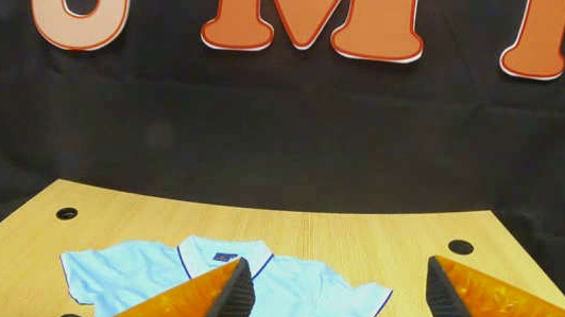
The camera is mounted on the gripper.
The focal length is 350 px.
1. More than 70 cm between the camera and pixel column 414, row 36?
no
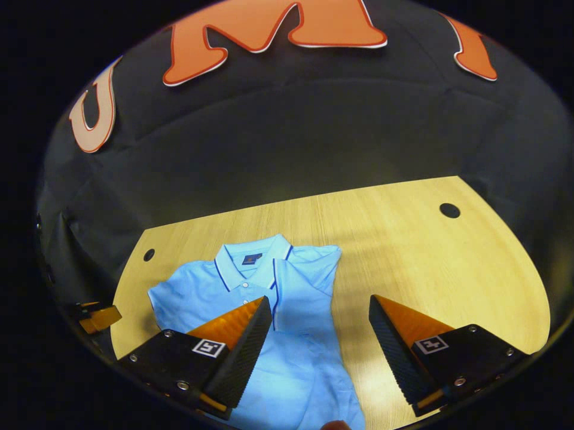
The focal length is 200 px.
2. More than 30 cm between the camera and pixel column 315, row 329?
no
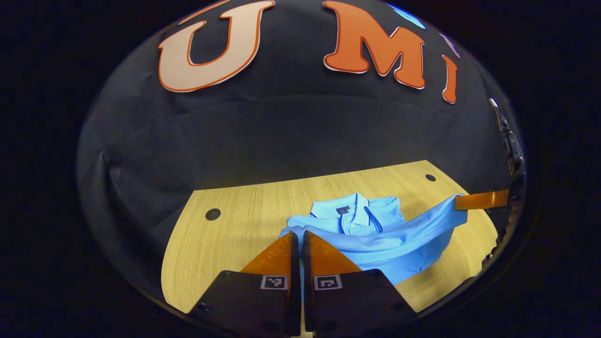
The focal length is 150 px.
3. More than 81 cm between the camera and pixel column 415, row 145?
no
